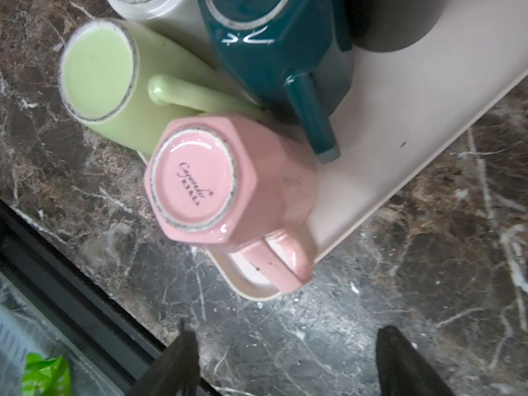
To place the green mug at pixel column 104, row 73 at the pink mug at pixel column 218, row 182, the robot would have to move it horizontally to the right in the image.
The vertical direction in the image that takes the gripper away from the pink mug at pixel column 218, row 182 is down.
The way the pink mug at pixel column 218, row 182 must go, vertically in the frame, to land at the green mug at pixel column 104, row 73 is up.
